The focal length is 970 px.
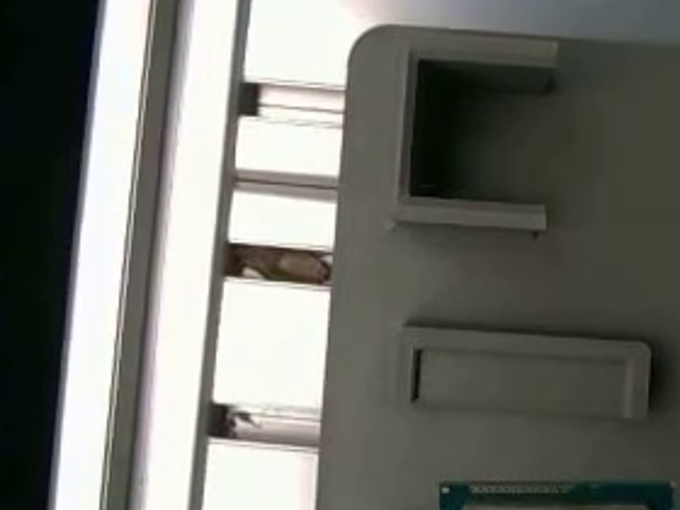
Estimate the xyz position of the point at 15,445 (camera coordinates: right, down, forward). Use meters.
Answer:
(-0.357, 0.211, 1.146)

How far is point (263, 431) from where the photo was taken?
0.246 metres

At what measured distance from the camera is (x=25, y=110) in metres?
1.130

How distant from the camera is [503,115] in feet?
0.742

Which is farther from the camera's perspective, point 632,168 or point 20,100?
point 20,100

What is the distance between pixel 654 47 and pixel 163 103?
4.81 inches

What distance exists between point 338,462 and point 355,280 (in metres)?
0.044

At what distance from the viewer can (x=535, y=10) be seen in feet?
0.764

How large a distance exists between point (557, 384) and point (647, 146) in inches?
2.38

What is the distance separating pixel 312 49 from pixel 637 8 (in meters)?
0.082

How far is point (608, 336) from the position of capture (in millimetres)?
224

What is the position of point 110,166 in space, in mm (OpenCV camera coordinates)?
(-56, -22, 247)

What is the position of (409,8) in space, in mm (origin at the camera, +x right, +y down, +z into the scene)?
(17, -61, 237)

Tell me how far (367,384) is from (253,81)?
0.262 feet

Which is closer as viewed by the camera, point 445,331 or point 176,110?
point 445,331

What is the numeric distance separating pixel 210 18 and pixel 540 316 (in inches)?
4.33

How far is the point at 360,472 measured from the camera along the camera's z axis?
0.768 feet

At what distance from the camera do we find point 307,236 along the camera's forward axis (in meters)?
0.243

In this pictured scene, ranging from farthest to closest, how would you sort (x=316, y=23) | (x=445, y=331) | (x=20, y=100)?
1. (x=20, y=100)
2. (x=316, y=23)
3. (x=445, y=331)

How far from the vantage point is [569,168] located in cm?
22.5

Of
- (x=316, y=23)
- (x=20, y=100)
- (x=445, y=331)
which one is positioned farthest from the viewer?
(x=20, y=100)

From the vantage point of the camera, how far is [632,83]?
222mm
